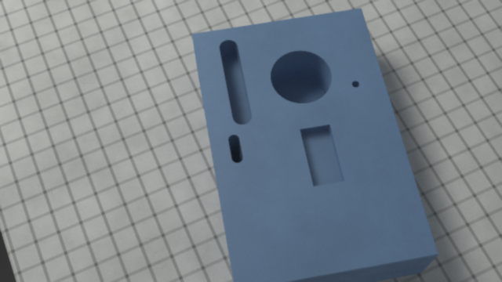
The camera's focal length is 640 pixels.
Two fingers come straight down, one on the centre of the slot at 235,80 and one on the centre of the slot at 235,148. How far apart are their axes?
58 mm

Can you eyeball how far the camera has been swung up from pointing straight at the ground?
25°

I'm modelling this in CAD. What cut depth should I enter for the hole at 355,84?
8 mm

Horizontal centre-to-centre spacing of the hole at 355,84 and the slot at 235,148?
108 mm

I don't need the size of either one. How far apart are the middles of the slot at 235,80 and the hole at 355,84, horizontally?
94 mm

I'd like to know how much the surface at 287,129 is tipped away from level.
0°

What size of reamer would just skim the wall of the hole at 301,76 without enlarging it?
48 mm

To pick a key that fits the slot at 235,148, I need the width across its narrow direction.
8 mm

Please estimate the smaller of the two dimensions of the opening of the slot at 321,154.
23 mm

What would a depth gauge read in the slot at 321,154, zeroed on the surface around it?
8 mm

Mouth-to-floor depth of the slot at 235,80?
20 mm

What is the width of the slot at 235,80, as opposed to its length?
15 mm

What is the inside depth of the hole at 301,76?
41 mm

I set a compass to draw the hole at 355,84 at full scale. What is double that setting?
6 mm

